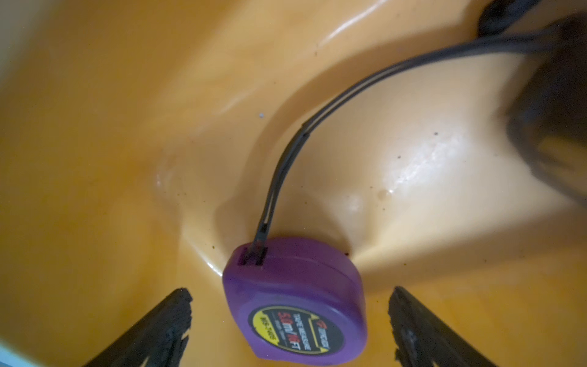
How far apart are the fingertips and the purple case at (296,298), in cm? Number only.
0.9
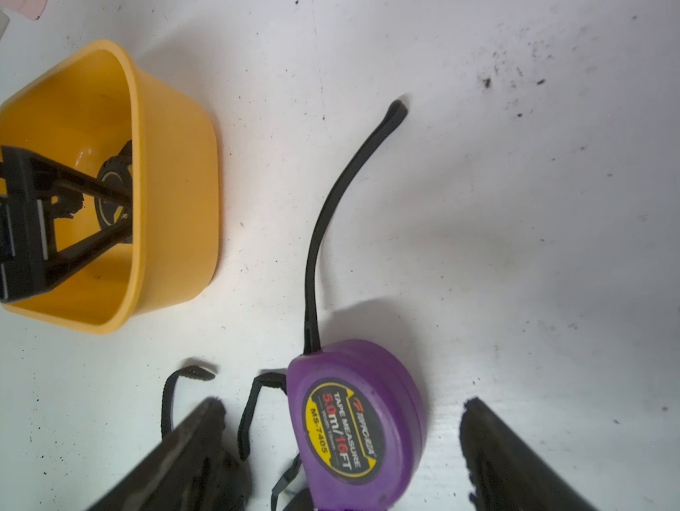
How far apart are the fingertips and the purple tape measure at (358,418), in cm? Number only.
4.3
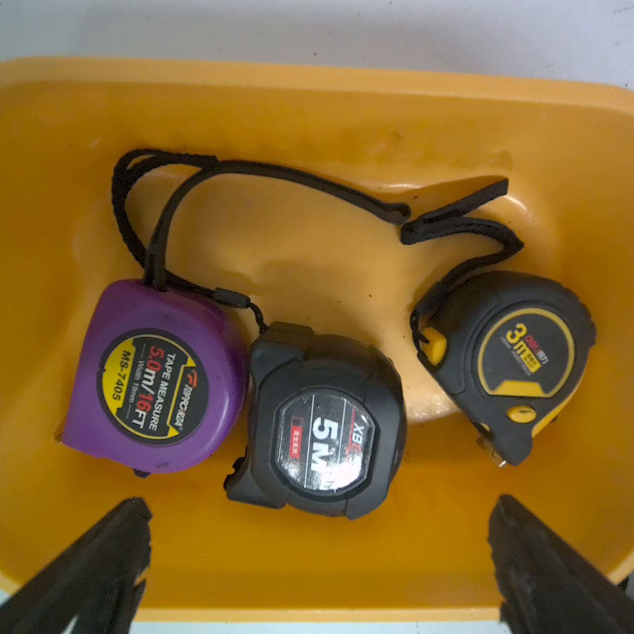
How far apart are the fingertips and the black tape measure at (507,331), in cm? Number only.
9.6
